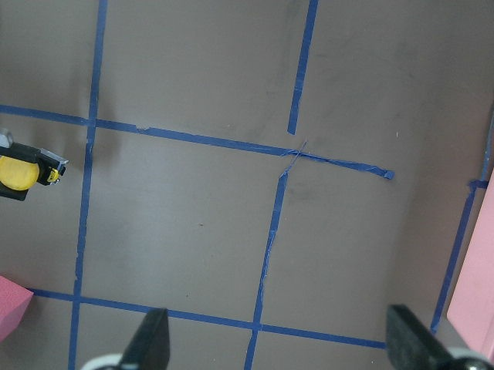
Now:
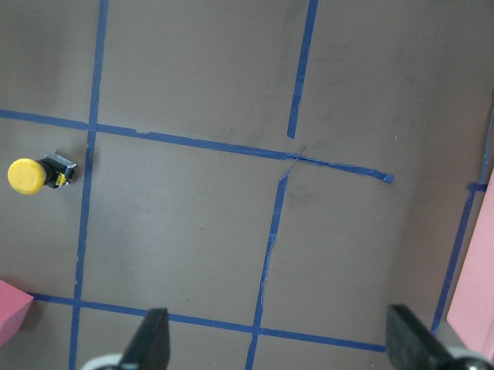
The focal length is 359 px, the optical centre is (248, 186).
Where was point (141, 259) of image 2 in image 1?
[141, 255]
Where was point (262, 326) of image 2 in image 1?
[261, 322]
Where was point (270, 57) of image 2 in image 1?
[271, 52]
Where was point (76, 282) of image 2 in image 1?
[75, 278]
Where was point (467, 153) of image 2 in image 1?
[468, 150]
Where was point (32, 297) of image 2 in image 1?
[31, 293]
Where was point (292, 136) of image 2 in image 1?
[292, 132]
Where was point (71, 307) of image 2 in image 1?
[71, 303]
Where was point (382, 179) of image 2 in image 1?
[383, 175]
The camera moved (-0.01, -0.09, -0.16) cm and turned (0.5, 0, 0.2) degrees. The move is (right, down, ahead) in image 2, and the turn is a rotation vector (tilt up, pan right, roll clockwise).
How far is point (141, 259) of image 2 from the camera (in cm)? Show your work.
Same point in image 1: (141, 255)
Lens distortion: small
Without the rotation = (141, 255) rotated by (-0.5, 0, -0.2) degrees = (141, 259)
Shift in x = 141 - 141 = 0 px, too small to triangulate
Depth ≈ 46.8 cm
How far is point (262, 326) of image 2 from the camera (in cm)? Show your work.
Same point in image 1: (261, 322)
Lens distortion: small
Without the rotation = (261, 322) rotated by (-0.5, 0, -0.2) degrees = (262, 326)
Shift in x = 262 - 262 = 0 px, too small to triangulate
Depth ≈ 48.1 cm
